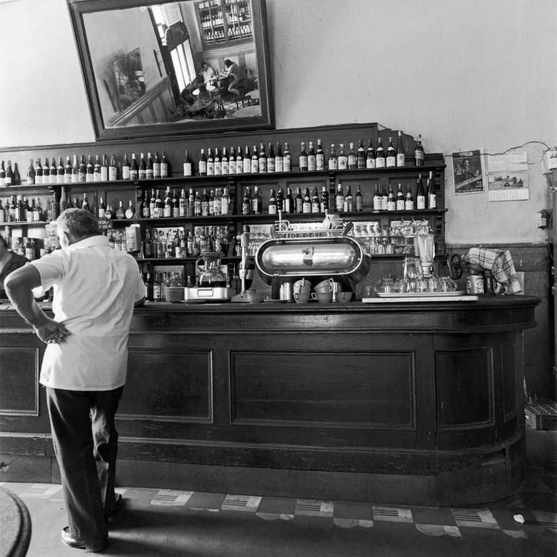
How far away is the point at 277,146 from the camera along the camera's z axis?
5.26 metres

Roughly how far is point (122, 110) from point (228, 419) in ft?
13.8

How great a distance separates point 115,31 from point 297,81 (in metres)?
2.06

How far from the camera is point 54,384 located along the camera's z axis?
2.01 m

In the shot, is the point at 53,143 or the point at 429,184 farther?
the point at 53,143

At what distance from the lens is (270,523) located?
89.5 inches

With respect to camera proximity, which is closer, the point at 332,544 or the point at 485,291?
the point at 332,544

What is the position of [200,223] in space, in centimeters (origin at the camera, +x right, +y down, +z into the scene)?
(-88, -62, 534)

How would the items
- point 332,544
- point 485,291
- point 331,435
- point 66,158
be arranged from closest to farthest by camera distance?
point 332,544 < point 331,435 < point 485,291 < point 66,158

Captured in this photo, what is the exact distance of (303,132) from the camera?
5.21 metres

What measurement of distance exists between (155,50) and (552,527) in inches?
216

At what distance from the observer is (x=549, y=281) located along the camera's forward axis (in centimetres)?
475

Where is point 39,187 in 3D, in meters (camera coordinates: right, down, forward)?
(-2.86, -1.09, 5.66)

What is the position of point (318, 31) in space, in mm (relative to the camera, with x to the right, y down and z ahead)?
(449, -2778, 5305)

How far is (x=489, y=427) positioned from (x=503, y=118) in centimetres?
370

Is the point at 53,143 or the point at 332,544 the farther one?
the point at 53,143

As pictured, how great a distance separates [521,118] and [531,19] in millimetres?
1032

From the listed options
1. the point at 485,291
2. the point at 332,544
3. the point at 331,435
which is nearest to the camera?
the point at 332,544

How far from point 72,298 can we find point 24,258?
100cm

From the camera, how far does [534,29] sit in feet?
16.2

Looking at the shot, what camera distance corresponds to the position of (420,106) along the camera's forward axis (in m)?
5.07

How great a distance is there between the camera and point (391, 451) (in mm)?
2422

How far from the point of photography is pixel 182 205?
523 centimetres
